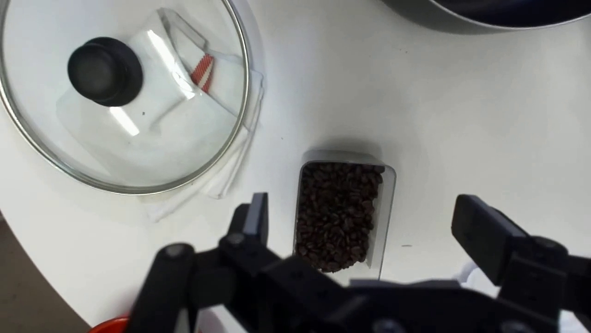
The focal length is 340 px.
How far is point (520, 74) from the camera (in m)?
0.348
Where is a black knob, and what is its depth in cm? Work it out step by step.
Position in the image: (105, 74)
Endpoints: (92, 100), (121, 41)
Span in the image = √((121 - 92)² + (100 - 41)²) = 66 px
Physical span ≈ 5.6 cm
Depth = focal length · physical span / span in the image = 340 · 5.6 / 66 = 28.8 cm
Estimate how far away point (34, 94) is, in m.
0.343
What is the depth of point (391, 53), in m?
0.339
